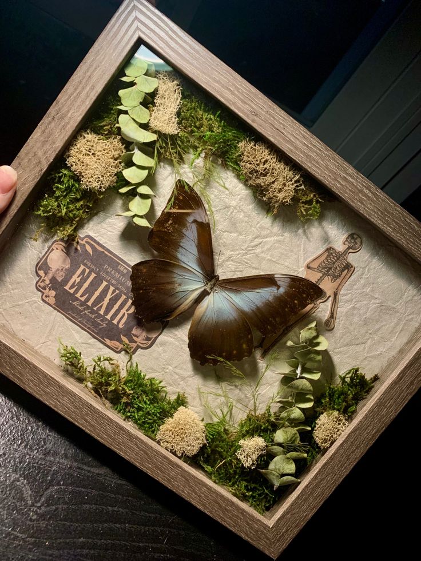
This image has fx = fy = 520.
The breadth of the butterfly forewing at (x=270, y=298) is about 0.037 m.
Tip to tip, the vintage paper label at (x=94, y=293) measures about 0.092 m.
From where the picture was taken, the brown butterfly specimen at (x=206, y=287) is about 0.331 m away.
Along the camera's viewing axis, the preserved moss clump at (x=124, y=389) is 0.335 m out.
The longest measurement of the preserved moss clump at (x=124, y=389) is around 0.083 m.
